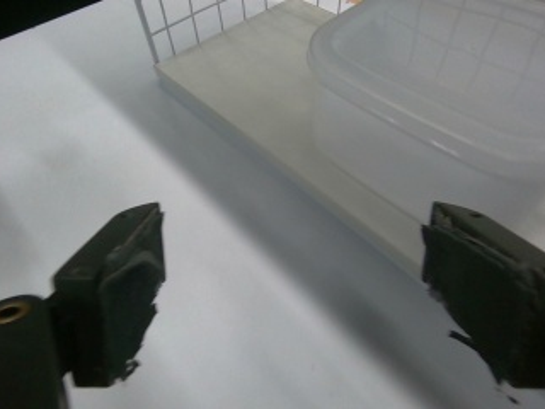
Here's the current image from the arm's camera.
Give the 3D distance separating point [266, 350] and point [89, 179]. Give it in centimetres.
16

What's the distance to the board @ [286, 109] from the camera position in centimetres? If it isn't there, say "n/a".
24

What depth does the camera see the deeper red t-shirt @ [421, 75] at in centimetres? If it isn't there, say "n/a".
n/a

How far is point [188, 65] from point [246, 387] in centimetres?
23

